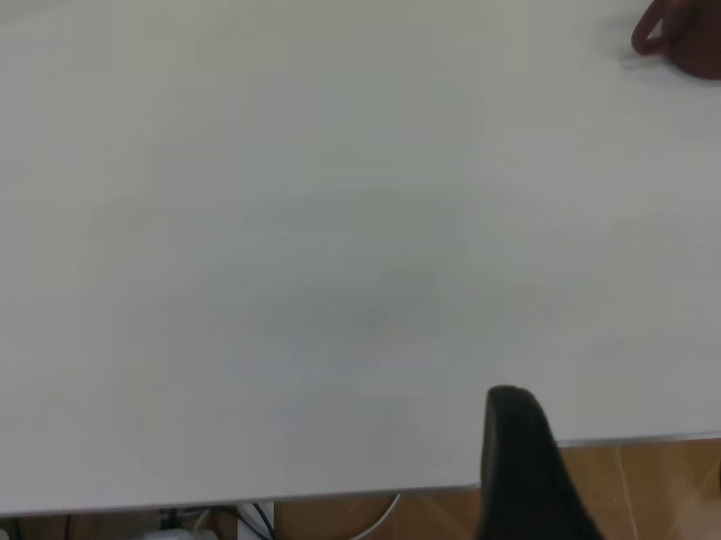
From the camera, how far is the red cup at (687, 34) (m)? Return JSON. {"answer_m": 0.556}
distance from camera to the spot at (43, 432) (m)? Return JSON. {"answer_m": 0.467}
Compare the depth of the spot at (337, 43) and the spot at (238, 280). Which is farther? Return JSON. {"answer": "spot at (337, 43)"}
